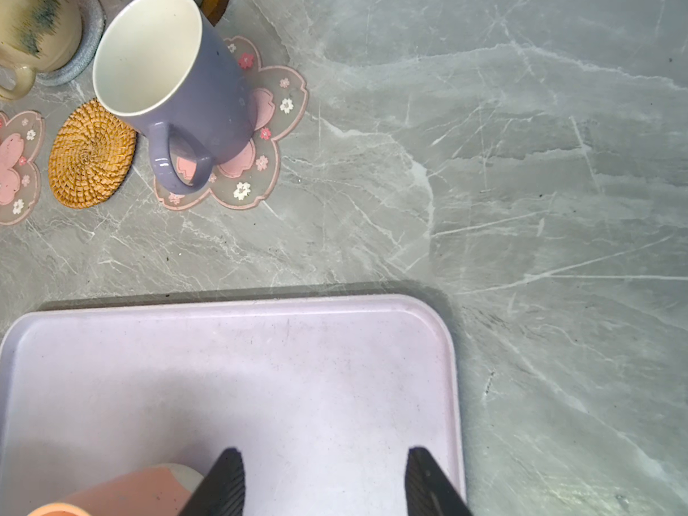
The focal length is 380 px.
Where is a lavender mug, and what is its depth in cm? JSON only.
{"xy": [172, 39], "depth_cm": 28.3}
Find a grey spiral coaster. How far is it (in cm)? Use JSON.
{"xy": [93, 18], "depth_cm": 40.7}
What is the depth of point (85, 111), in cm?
37.9
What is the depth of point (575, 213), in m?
0.232
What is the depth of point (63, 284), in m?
0.349
